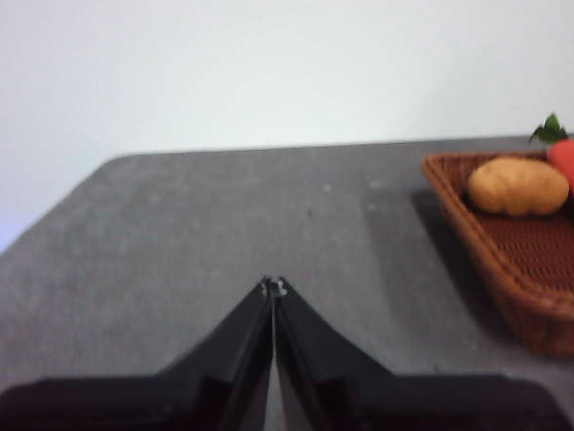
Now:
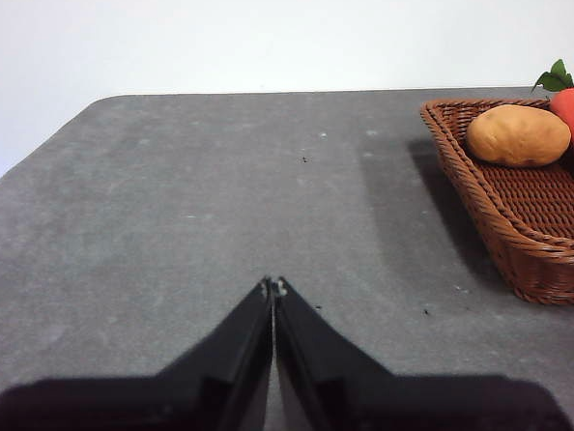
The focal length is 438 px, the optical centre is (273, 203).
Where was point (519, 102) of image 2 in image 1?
[516, 155]
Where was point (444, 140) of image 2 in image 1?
[445, 195]
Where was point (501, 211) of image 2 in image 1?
[503, 265]
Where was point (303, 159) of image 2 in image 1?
[309, 213]
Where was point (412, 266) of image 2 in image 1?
[419, 320]
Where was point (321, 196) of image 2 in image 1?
[327, 250]
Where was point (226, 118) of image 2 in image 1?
[233, 174]
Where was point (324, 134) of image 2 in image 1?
[328, 188]
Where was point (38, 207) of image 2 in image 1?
[52, 267]
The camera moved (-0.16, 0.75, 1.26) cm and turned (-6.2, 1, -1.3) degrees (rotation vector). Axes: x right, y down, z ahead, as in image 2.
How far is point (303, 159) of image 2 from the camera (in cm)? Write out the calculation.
In image 1: (309, 213)
Lens distortion: small
Without the rotation = (309, 213) rotated by (6.2, -1, 1.3) degrees = (302, 166)
Disparity in y = 166 - 159 = 7 px, too small to triangulate
Depth by eye ~ 51.3 cm
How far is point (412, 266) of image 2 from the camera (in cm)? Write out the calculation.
In image 1: (419, 320)
Lens distortion: small
Without the rotation = (419, 320) rotated by (6.2, -1, 1.3) degrees = (405, 273)
Disparity in x = 405 - 412 = -7 px, too small to triangulate
Depth by eye ~ 34.3 cm
